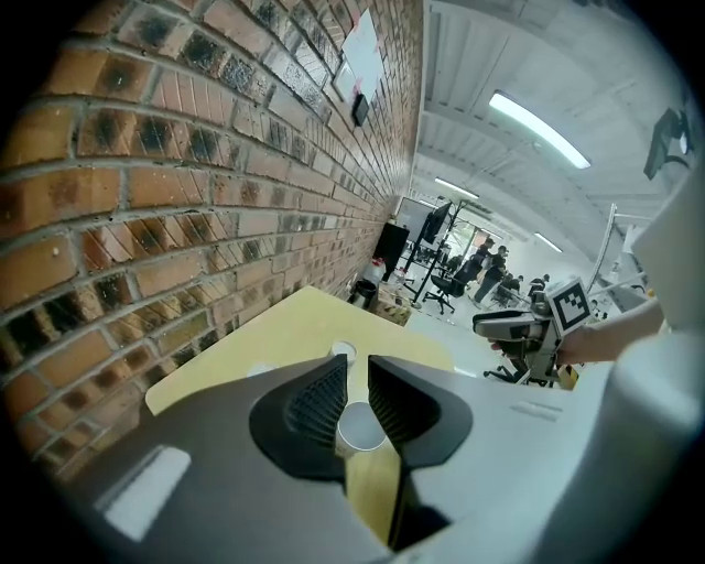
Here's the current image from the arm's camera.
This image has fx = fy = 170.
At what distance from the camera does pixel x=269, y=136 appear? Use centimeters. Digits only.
23.0
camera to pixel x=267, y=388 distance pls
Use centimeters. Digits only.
6.2
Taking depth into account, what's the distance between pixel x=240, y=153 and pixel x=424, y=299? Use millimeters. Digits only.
3102
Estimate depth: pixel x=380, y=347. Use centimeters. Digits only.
47.1
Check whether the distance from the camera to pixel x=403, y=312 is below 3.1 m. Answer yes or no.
Yes
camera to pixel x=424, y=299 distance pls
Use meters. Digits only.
2.871
